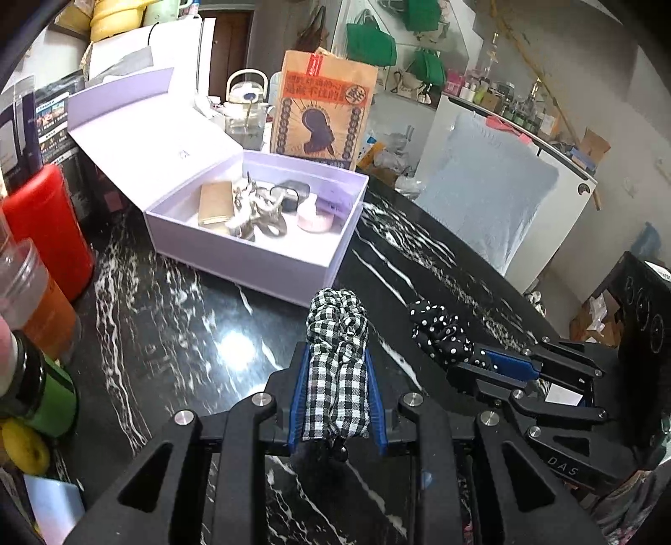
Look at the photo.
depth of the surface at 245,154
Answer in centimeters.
I'd estimate 37.5 centimeters.
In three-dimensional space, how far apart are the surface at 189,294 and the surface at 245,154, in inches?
Roughly 10.6 inches.
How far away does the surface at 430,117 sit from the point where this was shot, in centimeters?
About 173.7 centimeters from the camera.
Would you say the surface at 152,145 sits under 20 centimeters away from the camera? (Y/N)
N.
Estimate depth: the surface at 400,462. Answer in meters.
The depth is 0.160 meters.
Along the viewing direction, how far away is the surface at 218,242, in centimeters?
22.3 centimeters from the camera.
